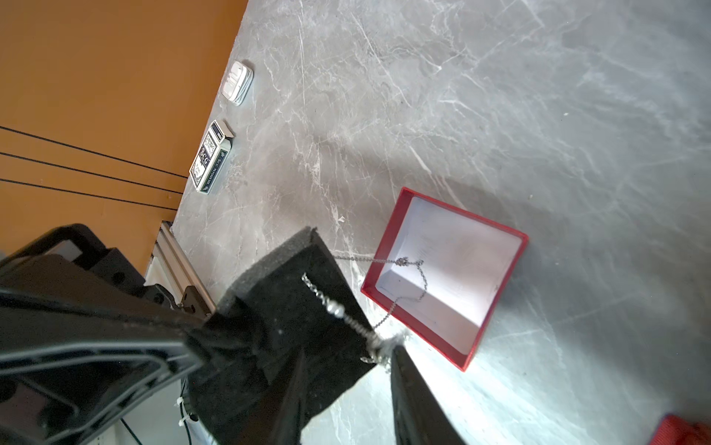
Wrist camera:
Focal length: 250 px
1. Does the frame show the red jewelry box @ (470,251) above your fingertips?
yes
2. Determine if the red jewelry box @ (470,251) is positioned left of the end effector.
no
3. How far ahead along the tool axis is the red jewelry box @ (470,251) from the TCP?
roughly 88 mm
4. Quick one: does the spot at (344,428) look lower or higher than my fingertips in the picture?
lower
